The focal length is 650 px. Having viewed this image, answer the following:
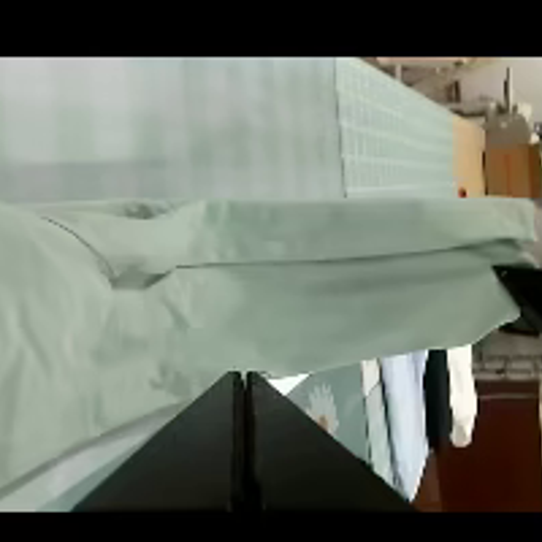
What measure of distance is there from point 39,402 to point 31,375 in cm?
1.7

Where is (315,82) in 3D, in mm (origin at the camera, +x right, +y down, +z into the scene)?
(54, -230, 806)

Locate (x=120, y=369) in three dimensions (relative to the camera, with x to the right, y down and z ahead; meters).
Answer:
(-0.099, 0.065, 0.423)

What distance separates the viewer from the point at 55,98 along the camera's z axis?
14.95 inches

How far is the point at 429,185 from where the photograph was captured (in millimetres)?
1457

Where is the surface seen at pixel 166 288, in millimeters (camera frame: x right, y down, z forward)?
(-77, 13, 478)

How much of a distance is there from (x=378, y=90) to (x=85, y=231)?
0.79 m

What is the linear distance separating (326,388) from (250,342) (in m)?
0.26

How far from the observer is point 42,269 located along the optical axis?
362mm

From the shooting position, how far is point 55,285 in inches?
14.59

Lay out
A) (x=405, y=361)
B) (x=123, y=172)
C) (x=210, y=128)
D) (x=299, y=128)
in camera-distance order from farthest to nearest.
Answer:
(x=405, y=361), (x=299, y=128), (x=210, y=128), (x=123, y=172)

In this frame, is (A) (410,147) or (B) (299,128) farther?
(A) (410,147)

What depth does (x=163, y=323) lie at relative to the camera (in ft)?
1.54

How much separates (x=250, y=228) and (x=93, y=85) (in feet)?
0.64

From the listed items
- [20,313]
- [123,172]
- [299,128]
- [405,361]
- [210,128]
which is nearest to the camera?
[20,313]

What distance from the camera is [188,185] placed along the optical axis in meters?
0.51

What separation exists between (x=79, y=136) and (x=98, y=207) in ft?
0.15

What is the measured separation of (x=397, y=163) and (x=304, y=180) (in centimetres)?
46.3

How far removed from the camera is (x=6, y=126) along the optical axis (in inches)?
13.57

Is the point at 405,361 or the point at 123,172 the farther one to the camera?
the point at 405,361

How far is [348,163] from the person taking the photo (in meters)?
0.91

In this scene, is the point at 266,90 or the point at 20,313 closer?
the point at 20,313

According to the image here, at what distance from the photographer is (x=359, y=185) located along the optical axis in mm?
954
